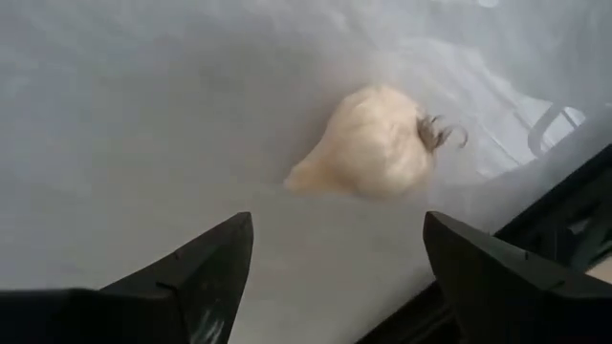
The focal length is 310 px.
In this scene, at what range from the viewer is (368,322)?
281mm

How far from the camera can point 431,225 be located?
0.330 ft

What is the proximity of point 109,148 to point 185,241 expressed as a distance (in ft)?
0.237

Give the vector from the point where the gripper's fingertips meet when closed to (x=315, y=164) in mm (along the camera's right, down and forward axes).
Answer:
(-6, -24, 67)

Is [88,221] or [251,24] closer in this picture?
[251,24]

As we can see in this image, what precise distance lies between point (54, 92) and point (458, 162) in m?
0.216

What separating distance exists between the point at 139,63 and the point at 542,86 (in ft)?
0.687

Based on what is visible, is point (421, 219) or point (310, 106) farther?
point (421, 219)

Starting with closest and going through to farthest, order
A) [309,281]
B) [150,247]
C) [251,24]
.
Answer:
1. [251,24]
2. [150,247]
3. [309,281]

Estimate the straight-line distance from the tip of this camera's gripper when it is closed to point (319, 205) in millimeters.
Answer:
87

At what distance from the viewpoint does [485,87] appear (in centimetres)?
16.8

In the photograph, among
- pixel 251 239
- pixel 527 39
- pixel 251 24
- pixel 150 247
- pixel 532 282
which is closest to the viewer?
pixel 532 282

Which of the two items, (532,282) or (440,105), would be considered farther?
(440,105)

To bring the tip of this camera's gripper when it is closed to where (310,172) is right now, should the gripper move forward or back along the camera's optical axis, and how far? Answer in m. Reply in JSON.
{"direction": "forward", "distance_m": 0.069}

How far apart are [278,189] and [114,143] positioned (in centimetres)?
8.8

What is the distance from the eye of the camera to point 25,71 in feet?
0.425

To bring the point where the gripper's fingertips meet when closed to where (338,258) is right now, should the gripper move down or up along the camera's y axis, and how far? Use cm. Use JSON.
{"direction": "down", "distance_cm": 4.3}

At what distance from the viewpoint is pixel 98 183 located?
0.164m

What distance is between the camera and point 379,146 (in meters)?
0.154

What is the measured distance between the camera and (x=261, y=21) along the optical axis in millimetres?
134

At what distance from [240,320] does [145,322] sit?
0.728ft

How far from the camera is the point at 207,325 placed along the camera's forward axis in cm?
7.3

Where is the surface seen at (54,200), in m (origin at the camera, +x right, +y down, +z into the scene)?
(-0.135, 0.014, 0.165)

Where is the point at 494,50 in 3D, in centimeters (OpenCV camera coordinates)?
(9.6, -6.3, 15.7)

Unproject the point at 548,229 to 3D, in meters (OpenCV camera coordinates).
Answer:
(0.164, 0.037, 0.208)

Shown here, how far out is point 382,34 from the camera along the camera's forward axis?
5.70 inches

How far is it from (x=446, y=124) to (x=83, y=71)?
0.182m
